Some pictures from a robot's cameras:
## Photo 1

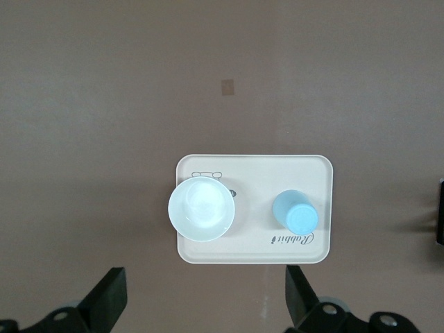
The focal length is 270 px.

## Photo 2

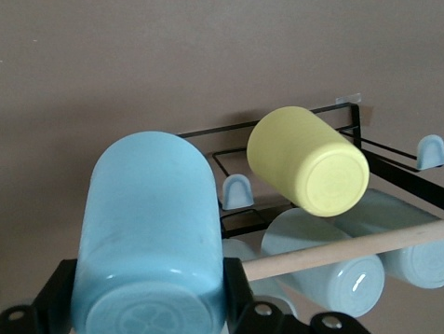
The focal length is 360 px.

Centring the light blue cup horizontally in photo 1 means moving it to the left.
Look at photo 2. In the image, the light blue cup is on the left.
